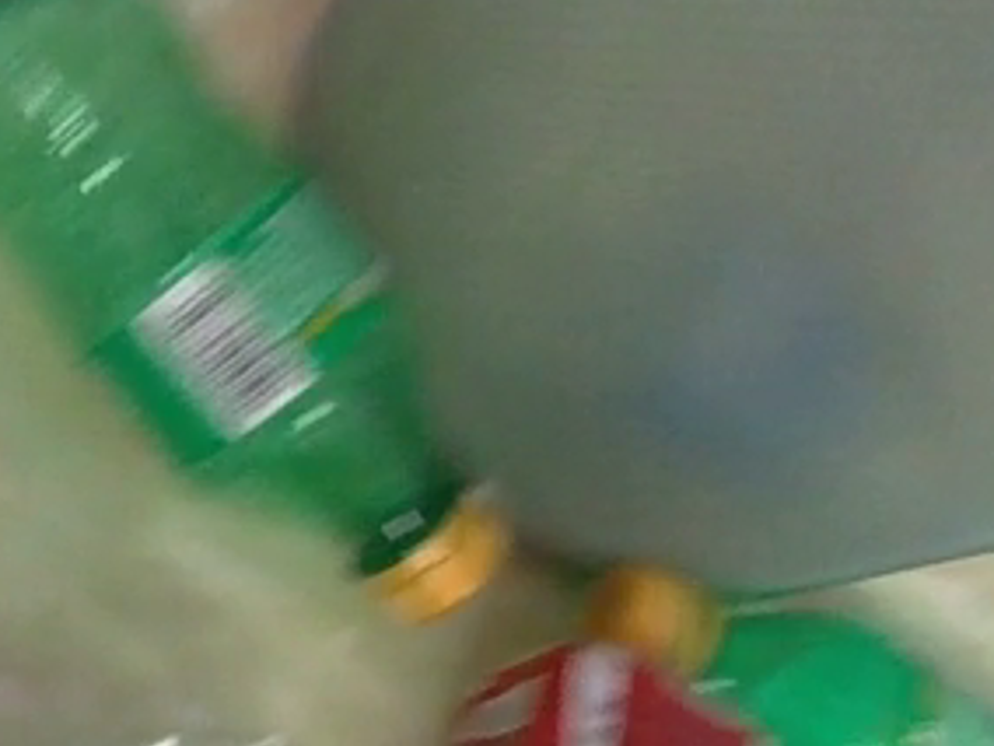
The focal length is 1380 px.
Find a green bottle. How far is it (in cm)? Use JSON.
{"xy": [197, 316], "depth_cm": 26.2}
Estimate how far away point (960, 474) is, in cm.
26.2
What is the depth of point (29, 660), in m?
0.279
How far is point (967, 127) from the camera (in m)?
0.198
